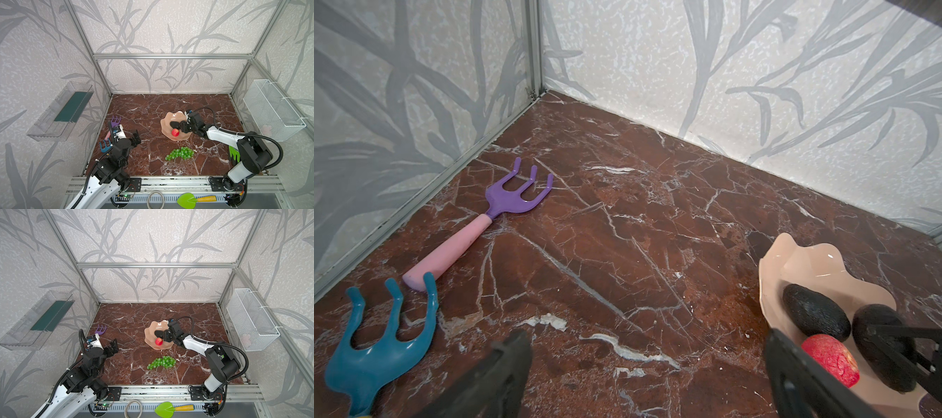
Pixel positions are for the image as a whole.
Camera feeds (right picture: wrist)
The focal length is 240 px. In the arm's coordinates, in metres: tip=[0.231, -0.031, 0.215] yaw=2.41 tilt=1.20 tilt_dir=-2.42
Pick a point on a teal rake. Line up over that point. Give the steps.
Teal rake: at (376, 349)
Going straight down, the gripper lands at: (586, 398)
Offset right in the picture ≈ -0.199 m
Offset up in the picture ≈ 0.033 m
Picture right, in the arm's axes = (cos(yaw), sin(yaw)) = (cos(2.41), sin(2.41)) = (-0.744, 0.668)
Picture up, in the arm's axes = (-sin(yaw), cos(yaw)) = (-0.668, -0.744)
Move = offset right × picture right + offset up × picture up = -0.199 × (-0.744, 0.668) + 0.033 × (-0.668, -0.744) = (0.126, -0.157) m
Goal = tip + move = (0.231, -0.031) + (0.126, -0.157) = (0.357, -0.188) m
Distance to move = √(0.126² + (-0.157)²) = 0.201 m
Lined up before moving (within 0.02 m)? 0.201 ≥ 0.02, so no
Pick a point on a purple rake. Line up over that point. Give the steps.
Purple rake: at (515, 196)
Going straight down, the gripper lands at: (586, 398)
Offset right in the picture ≈ -0.143 m
Offset up in the picture ≈ 0.230 m
Picture right, in the arm's axes = (cos(yaw), sin(yaw)) = (cos(2.41), sin(2.41)) = (-0.744, 0.668)
Picture up, in the arm's axes = (-sin(yaw), cos(yaw)) = (-0.668, -0.744)
Move = offset right × picture right + offset up × picture up = -0.143 × (-0.744, 0.668) + 0.230 × (-0.668, -0.744) = (-0.047, -0.267) m
Goal = tip + move = (0.231, -0.031) + (-0.047, -0.267) = (0.184, -0.298) m
Distance to move = √((-0.047)² + (-0.267)²) = 0.271 m
Lined up before moving (within 0.02 m)? 0.271 ≥ 0.02, so no
